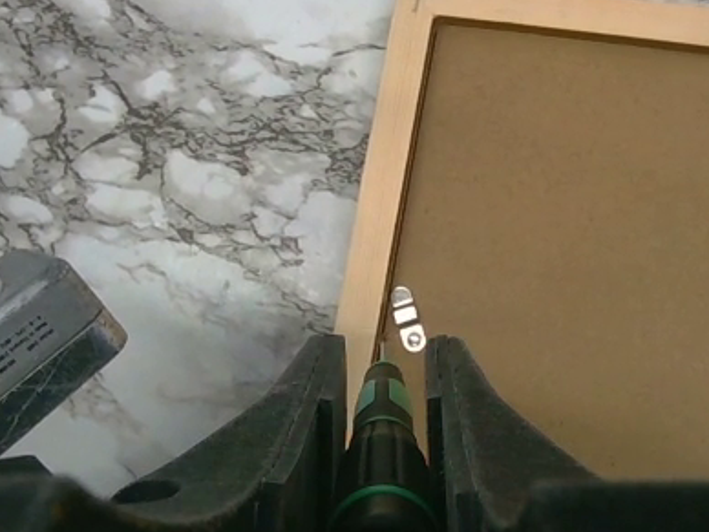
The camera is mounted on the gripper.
Prompt: distance camera point <662, 399>
Answer in a sentence.
Response: That's 0.23 m.

Prompt: In this picture, how far from the camera is point <222, 143>? Answer in a sentence.
Response: The camera is 0.29 m from point <222, 143>.

Prompt: i need the depth for point <35, 212>
Tell me briefly.
Response: Roughly 0.30 m.

Prompt: From where the camera sits, does point <494, 41> lie nearer than point <258, 412>? Answer yes or no.
Response: no

Prompt: distance camera point <423, 340>
Tell me briefly.
Response: Approximately 0.25 m.

Prompt: What's the distance from my viewpoint to point <353, 112>? Tell me briefly.
Response: 0.28 m from the camera.

